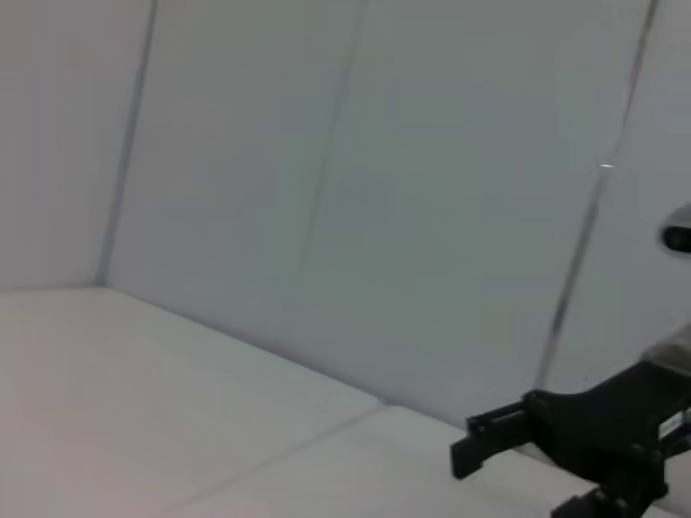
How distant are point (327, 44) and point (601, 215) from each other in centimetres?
43.1

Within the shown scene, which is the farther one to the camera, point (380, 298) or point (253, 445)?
point (380, 298)

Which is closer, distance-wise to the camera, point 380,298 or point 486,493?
point 486,493

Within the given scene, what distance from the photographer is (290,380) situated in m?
0.873

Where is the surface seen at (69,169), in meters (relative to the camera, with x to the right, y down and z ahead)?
(-0.408, -0.141, 1.007)

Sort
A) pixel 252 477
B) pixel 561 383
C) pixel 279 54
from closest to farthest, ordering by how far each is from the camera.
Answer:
pixel 252 477
pixel 561 383
pixel 279 54

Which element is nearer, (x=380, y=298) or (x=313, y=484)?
(x=313, y=484)

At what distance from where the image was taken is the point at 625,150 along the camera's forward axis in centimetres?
74.9

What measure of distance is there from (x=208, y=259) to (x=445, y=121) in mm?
420

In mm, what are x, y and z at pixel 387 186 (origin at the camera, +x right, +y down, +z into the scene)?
(65, -103, 881)

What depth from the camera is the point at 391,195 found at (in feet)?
2.883

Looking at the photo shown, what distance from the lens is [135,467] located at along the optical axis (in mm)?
566

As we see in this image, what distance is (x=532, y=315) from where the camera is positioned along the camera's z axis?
800 mm

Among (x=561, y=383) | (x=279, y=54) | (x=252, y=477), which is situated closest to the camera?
(x=252, y=477)

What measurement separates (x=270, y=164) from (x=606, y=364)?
524 mm

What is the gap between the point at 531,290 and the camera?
800 mm

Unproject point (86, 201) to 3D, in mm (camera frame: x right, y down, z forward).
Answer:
(-399, -98, 1050)

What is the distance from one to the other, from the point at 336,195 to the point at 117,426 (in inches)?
17.01

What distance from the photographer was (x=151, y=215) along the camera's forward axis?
1068 millimetres

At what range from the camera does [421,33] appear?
0.854m

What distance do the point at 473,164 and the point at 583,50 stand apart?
17.8 centimetres

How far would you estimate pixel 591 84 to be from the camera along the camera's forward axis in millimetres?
764
